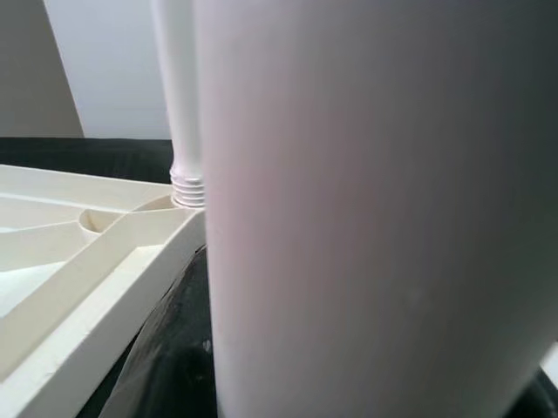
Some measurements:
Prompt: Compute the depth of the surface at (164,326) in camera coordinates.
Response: Maybe 2.6 inches.

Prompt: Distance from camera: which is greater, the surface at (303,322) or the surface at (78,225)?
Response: It would be the surface at (78,225).

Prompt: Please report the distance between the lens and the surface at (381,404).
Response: Roughly 2.6 inches from the viewpoint.

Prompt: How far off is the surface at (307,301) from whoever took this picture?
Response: Depth: 2.4 inches.

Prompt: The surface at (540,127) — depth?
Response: The surface at (540,127) sits about 1.9 inches away.

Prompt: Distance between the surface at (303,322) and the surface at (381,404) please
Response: I'd say 0.9 inches.

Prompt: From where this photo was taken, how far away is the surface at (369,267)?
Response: Approximately 2.2 inches.

